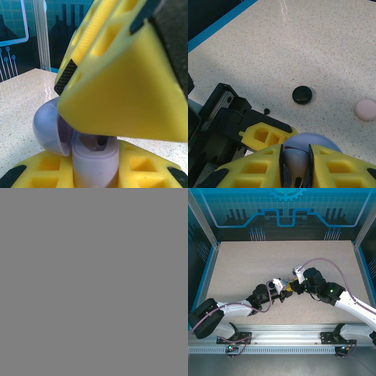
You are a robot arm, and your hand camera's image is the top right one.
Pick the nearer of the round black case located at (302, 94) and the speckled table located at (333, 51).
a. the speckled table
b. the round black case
b. the round black case
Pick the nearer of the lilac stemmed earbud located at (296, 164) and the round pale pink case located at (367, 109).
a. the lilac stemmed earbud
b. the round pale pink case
a. the lilac stemmed earbud
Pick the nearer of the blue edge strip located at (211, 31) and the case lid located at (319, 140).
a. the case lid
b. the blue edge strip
a. the case lid
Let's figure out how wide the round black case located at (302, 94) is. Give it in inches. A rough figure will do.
2in
